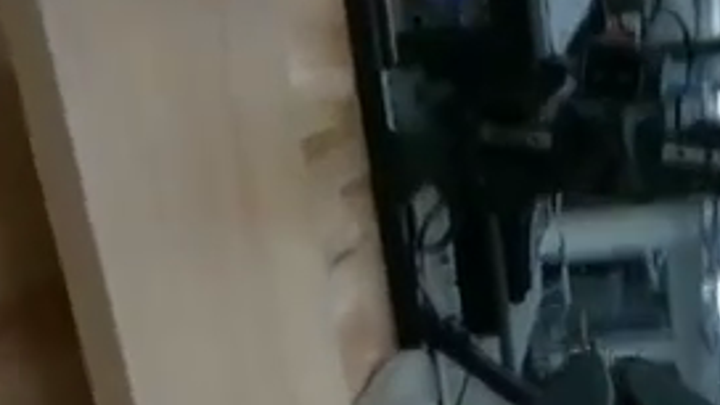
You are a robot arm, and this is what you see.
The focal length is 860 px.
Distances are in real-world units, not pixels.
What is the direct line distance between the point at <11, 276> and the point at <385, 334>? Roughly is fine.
roughly 0.53m

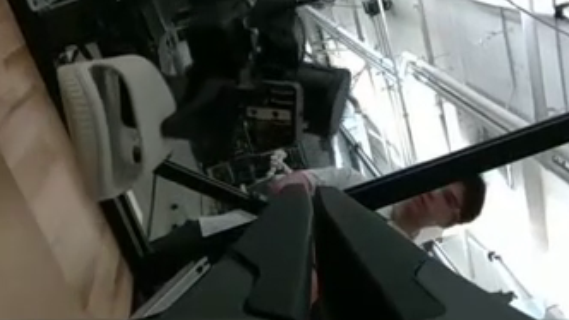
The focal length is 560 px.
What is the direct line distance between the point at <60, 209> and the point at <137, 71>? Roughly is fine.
roughly 0.27m

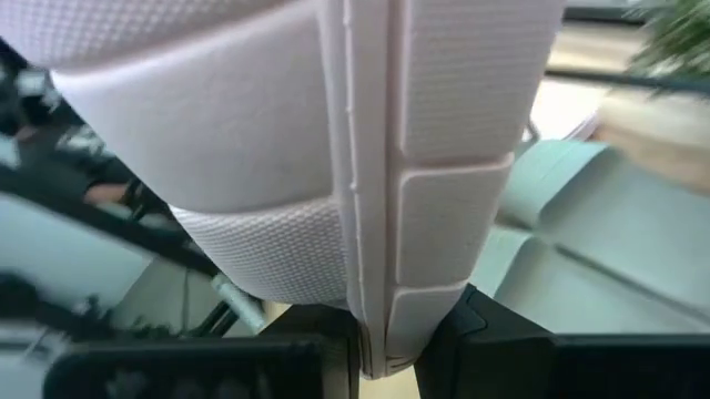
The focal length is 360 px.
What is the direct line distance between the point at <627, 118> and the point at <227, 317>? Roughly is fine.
roughly 0.79m

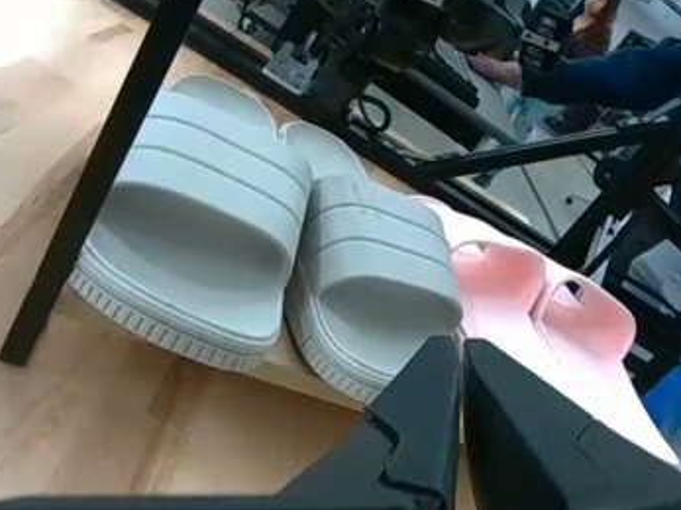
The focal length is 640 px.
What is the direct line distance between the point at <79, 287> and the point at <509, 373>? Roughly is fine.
roughly 0.20m

